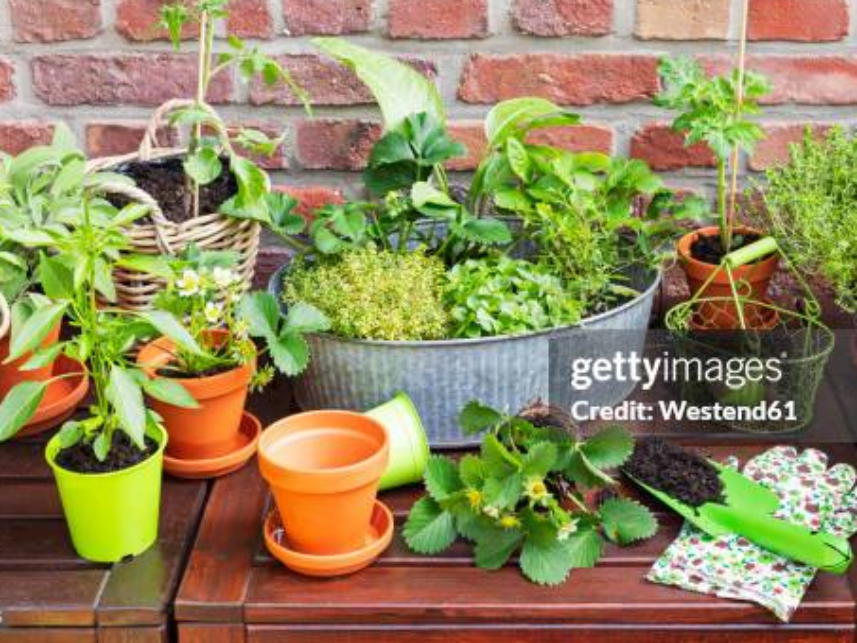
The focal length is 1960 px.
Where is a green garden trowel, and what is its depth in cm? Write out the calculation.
Position in the image: (759, 522)
Edges: (623, 471), (852, 560)
Apparent size = √((852 - 623)² + (560 - 471)²) = 246 px
Physical size ≈ 25.4 cm
Distance from the camera = focal length · physical size / apparent size = 1960 · 25.4 / 246 = 202.4 cm
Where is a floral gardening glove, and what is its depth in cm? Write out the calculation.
Position in the image: (757, 562)
Edges: (683, 589), (854, 471)
Apparent size = √((854 - 683)² + (589 - 471)²) = 208 px
Physical size ≈ 21.4 cm
Distance from the camera = focal length · physical size / apparent size = 1960 · 21.4 / 208 = 201.7 cm
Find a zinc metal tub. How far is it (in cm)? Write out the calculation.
Position in the image: (451, 367)
Edges: (296, 390), (644, 341)
Apparent size = √((644 - 296)² + (390 - 341)²) = 351 px
Physical size ≈ 38.9 cm
Distance from the camera = focal length · physical size / apparent size = 1960 · 38.9 / 351 = 217.2 cm
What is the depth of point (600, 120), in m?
2.505
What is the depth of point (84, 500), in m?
1.984
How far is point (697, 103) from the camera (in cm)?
228.9
